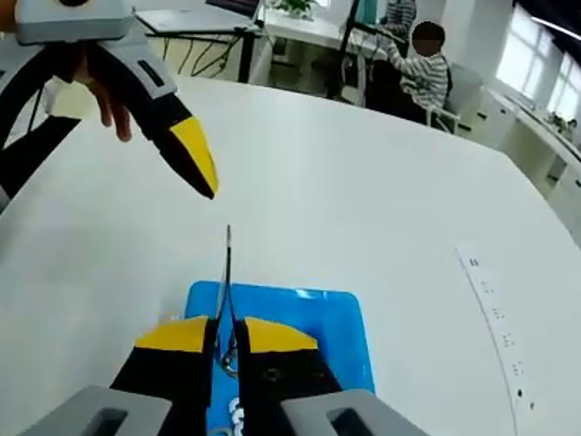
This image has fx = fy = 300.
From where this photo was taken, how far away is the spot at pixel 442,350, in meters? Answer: 0.262 meters.
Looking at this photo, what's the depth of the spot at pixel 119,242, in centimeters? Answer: 25.4 centimeters.
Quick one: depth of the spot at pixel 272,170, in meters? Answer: 0.408 meters.
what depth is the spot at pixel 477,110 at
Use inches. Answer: 125.4 inches.
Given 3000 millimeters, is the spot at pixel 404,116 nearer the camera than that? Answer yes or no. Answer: Yes.
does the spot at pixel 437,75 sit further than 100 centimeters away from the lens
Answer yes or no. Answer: Yes.
